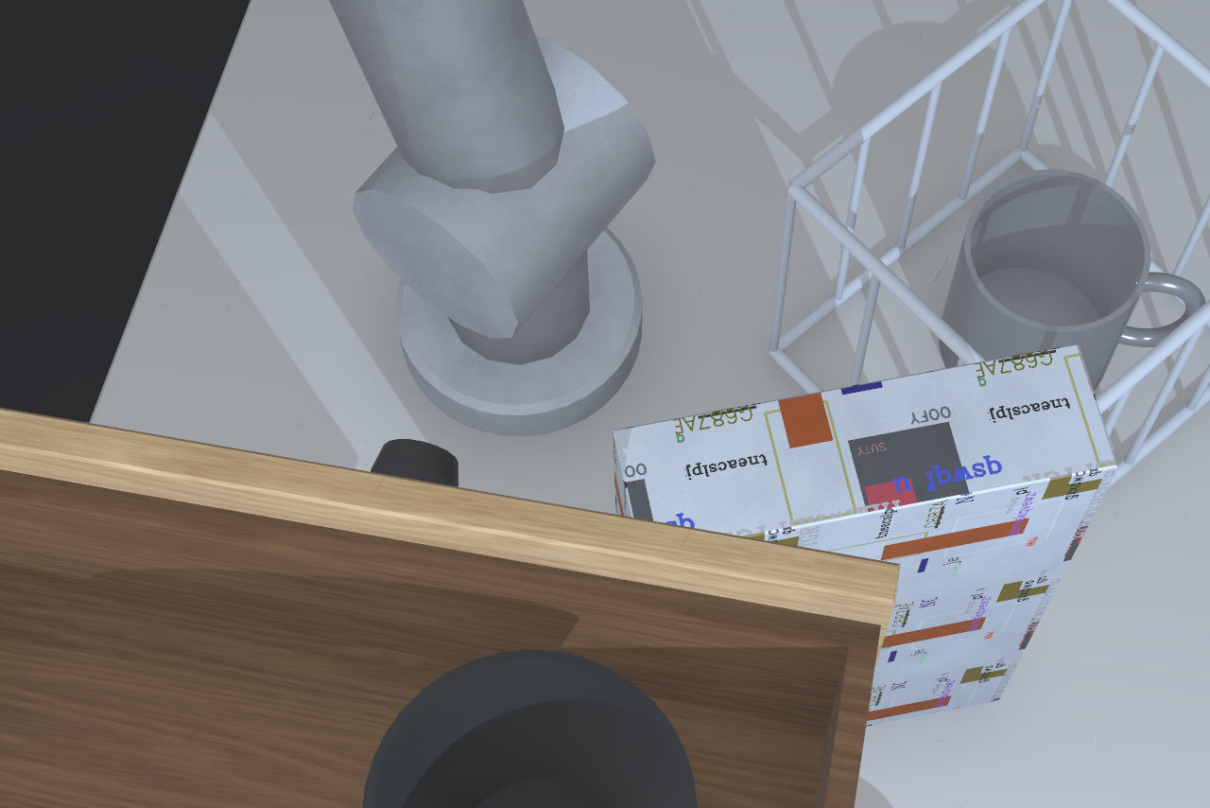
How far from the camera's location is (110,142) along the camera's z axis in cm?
227.2

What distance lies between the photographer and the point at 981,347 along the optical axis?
1.08 m

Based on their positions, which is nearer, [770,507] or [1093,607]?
[770,507]

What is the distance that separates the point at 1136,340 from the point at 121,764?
631 millimetres

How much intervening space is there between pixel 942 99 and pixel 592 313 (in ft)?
0.82

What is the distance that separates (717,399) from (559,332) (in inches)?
3.93

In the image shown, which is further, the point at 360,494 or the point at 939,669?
the point at 939,669

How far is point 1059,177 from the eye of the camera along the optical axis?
1.07 meters

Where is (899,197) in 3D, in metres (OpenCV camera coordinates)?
(0.163, -0.115, 1.179)

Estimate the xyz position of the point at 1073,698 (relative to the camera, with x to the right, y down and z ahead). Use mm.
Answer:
(233, 147, 1057)

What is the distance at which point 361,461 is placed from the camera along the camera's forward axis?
1.12 meters

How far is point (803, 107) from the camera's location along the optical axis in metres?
1.21

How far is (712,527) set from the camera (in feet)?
2.56

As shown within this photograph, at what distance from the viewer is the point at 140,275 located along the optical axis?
2203mm

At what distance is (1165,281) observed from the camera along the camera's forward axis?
1054 millimetres

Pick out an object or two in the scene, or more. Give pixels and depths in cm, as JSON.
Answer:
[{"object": "mug", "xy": [1056, 272], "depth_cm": 115.0}]

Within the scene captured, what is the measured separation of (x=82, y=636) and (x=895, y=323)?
0.57 m

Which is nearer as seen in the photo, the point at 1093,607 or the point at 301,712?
the point at 301,712
